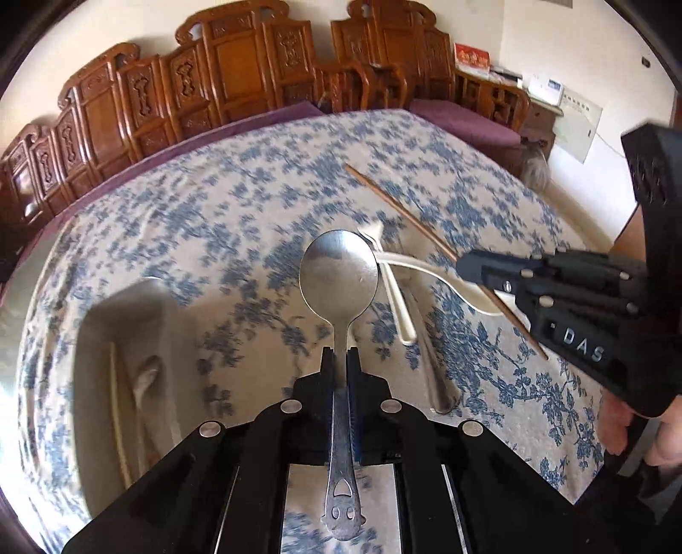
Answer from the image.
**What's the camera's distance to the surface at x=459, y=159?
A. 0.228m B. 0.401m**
B.

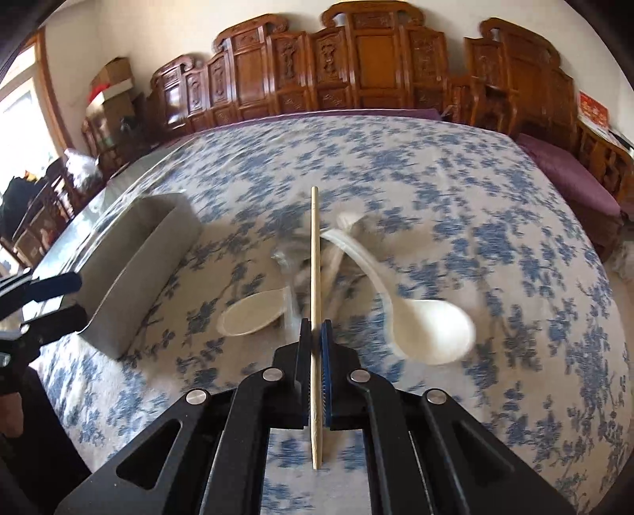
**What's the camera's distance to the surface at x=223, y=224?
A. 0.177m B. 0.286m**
B.

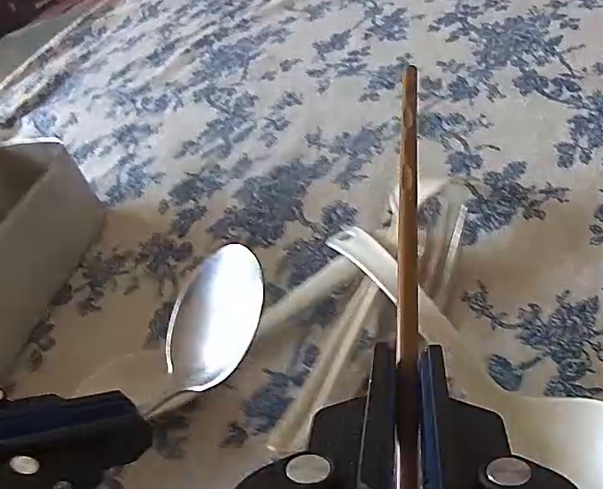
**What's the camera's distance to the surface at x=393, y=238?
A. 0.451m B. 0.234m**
B.

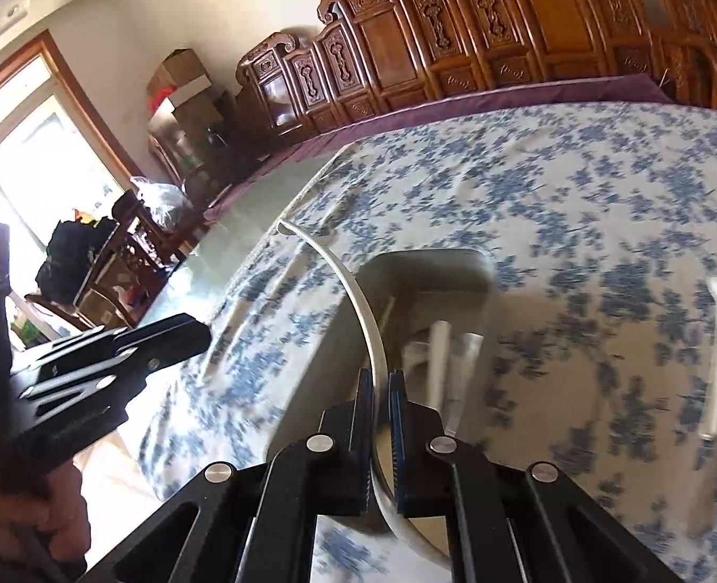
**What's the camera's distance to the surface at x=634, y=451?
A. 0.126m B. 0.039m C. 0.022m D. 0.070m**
A.

